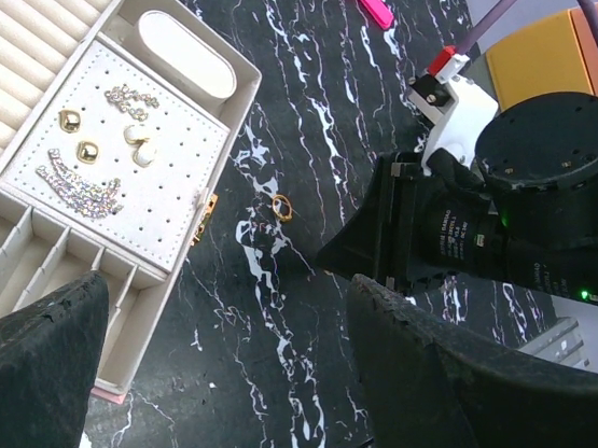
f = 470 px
the pale perforated panel at (x=178, y=181) observed depth: 263 mm
farther of point (x=594, y=139) and point (x=409, y=178): point (x=409, y=178)
nearer the camera, point (x=336, y=316) or point (x=203, y=93): point (x=203, y=93)
range offset point (x=489, y=100) behind point (x=80, y=82): 98 mm
point (x=536, y=245) depth from viewpoint: 255 mm
point-to-point distance the pale perforated panel at (x=178, y=181)–point (x=536, y=245): 192 mm
point (x=203, y=93) distance from point (x=336, y=316): 245 mm
